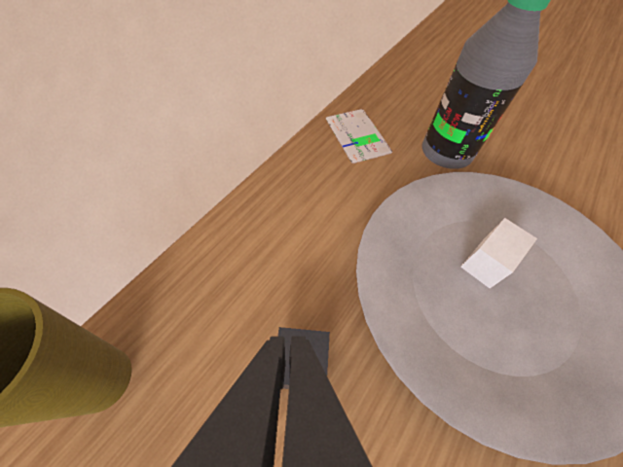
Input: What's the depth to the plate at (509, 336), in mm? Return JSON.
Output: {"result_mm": 252}
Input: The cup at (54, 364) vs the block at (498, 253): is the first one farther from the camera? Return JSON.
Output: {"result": false}
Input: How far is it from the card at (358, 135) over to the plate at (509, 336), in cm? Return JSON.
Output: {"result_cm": 26.5}
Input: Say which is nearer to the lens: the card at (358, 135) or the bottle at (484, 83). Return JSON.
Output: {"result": "bottle"}
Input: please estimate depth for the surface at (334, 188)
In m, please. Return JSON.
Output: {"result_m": 0.336}
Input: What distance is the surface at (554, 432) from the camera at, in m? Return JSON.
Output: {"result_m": 0.208}
